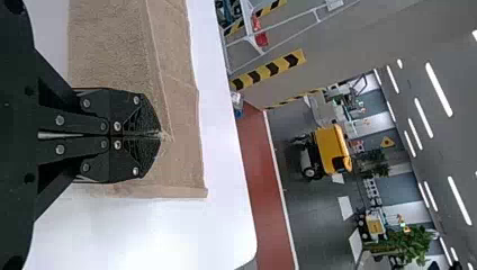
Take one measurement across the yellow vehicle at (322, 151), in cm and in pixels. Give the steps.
Real size ≈ 75.2 cm
Edge pixels: (317, 129), (329, 175)
Size in the image = √((329 − 317)² + (175 − 129)²) = 48 px
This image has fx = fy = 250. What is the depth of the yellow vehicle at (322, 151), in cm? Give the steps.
Distance from the camera = focal length × real size / size in the image = 250 × 75.2 / 48 = 391.7 cm
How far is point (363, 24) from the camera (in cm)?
187.6
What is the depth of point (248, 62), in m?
2.330
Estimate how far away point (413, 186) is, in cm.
1200.9
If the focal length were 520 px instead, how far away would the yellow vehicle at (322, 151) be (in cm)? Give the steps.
Distance from the camera = focal length × real size / size in the image = 520 × 75.2 / 48 = 814.7 cm
